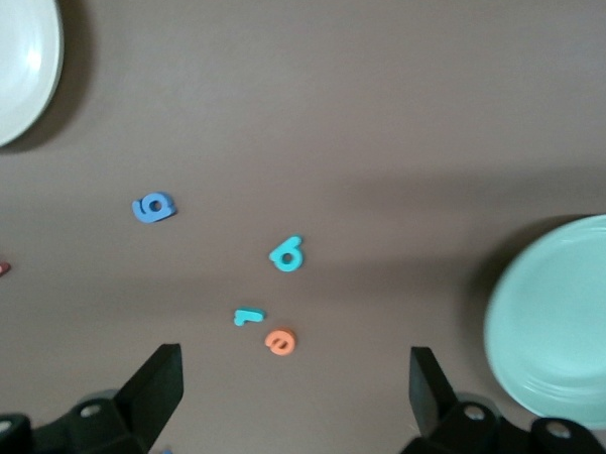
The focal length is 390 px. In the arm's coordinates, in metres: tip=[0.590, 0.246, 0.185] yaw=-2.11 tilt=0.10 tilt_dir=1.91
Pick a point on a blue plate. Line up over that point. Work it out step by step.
Blue plate: at (566, 325)
Where the gripper would land: (324, 239)
Offset right in the picture: about 0.217 m
Offset up in the picture: about -0.079 m
Picture right, in the arm's axes = (cos(yaw), sin(yaw)) = (cos(-2.11), sin(-2.11)) = (-0.513, -0.858)
Picture up, in the arm's axes = (-sin(yaw), cos(yaw)) = (0.858, -0.513)
Move = offset right * picture right + offset up * picture up = 0.217 * (-0.513, -0.858) + (-0.079) * (0.858, -0.513) = (-0.179, -0.146) m
New position = tip + move = (0.590, 0.246) + (-0.179, -0.146) = (0.411, 0.100) m
Length of the move = sqrt((-0.179)^2 + (-0.146)^2) = 0.231 m
Lined up already (within 0.02 m)? 0.231 >= 0.02, so no
